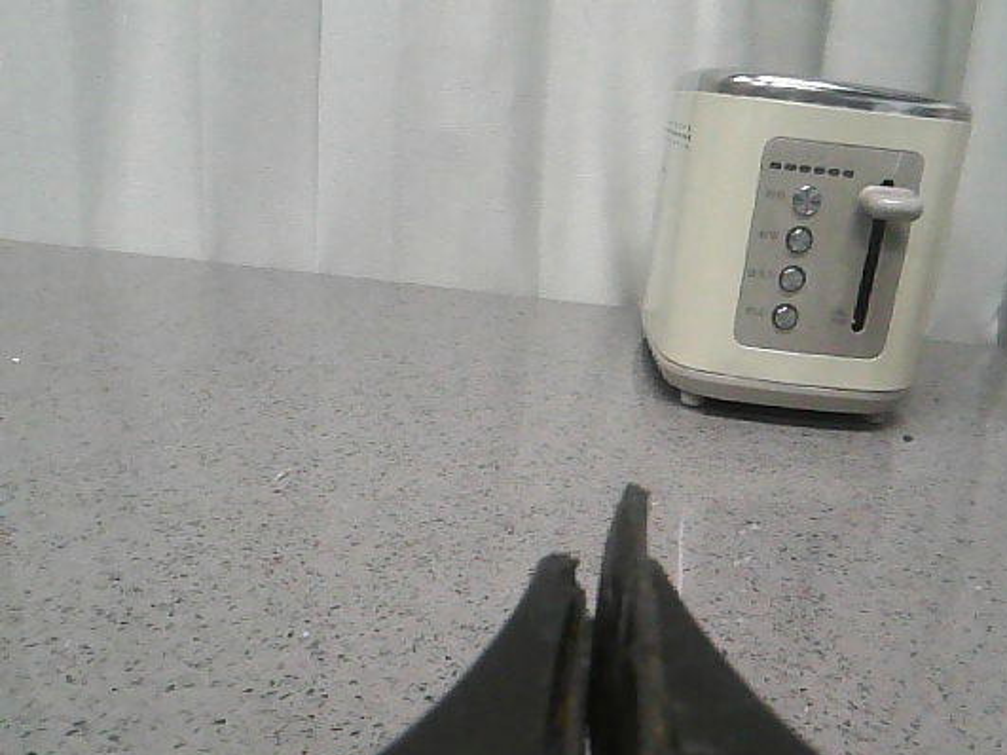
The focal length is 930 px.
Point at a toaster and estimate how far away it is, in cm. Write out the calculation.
Location: (806, 190)
Edge pixels: (778, 404), (824, 81)
Span in the image = √((824 − 778)² + (404 − 81)²) = 326 px
Real span ≈ 16.7 cm
Depth = focal length × real span ÷ span in the image = 930 × 16.7 ÷ 326 = 47.6 cm
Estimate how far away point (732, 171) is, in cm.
48.0
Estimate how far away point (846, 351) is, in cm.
50.4
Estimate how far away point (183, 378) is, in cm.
48.9
